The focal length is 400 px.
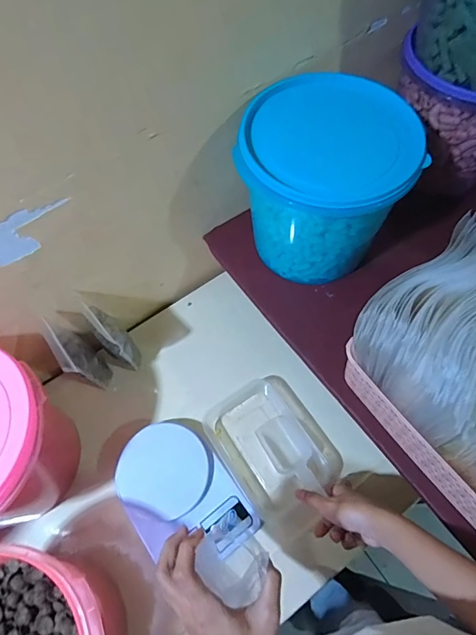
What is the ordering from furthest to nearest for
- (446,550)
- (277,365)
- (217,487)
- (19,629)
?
(277,365), (217,487), (19,629), (446,550)

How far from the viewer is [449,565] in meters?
0.376

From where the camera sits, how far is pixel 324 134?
0.481 metres

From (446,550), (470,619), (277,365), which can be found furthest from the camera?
(277,365)

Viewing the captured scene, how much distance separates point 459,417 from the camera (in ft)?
1.179

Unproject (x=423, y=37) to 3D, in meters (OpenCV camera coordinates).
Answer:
(0.231, -0.349, 0.501)

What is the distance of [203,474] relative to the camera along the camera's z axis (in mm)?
546

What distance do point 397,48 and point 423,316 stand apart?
409 mm

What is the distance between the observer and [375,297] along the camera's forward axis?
409 millimetres

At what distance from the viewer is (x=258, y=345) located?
2.181 feet

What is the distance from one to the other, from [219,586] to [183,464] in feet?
0.579

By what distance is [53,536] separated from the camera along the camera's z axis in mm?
544

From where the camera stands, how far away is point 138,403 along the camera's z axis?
666 mm

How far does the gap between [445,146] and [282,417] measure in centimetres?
45.5

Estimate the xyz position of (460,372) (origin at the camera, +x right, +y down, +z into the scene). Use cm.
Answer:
(20.6, 5.1, 37.1)

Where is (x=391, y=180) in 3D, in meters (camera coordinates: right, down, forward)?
(0.171, -0.153, 0.449)

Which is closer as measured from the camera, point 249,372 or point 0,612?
point 0,612

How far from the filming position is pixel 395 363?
1.266 feet

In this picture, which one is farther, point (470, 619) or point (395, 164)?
point (395, 164)

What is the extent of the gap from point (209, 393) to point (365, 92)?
0.467 metres

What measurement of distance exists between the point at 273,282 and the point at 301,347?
0.113m

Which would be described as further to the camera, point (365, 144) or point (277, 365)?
point (277, 365)

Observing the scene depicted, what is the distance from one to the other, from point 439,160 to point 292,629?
1097 mm
